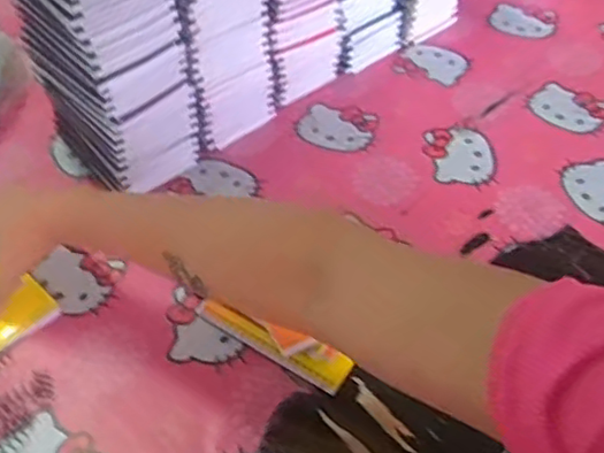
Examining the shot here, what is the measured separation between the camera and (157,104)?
0.63 metres

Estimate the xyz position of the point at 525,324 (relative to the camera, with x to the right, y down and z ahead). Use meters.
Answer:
(0.099, 0.043, 0.318)

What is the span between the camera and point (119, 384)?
55.4cm

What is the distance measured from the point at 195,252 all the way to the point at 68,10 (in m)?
0.23

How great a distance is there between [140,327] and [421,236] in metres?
0.28

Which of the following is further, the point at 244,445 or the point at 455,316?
the point at 244,445

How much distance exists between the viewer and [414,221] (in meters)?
0.69

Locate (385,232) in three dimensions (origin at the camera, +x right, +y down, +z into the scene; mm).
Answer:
(81, 6, 683)

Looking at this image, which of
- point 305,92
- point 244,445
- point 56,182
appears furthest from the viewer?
point 305,92

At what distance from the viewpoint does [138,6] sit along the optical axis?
55.5 centimetres

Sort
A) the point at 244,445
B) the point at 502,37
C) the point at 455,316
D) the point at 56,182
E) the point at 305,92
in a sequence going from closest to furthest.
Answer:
the point at 455,316 → the point at 244,445 → the point at 56,182 → the point at 305,92 → the point at 502,37

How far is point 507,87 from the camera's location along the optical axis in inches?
32.86

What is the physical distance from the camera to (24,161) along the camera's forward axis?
71.0cm

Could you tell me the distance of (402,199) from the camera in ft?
2.31

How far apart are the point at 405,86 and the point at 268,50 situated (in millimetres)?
195

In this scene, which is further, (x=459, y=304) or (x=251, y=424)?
(x=251, y=424)

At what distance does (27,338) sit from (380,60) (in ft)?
1.70

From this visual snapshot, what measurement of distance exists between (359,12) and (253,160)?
21.4cm

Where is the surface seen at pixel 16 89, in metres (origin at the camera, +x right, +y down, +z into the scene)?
(-0.322, -0.155, 0.762)

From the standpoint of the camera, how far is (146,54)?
0.58 meters

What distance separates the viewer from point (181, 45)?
24.01 inches

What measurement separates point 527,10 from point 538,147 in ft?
0.93

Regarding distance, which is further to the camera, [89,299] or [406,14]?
[406,14]
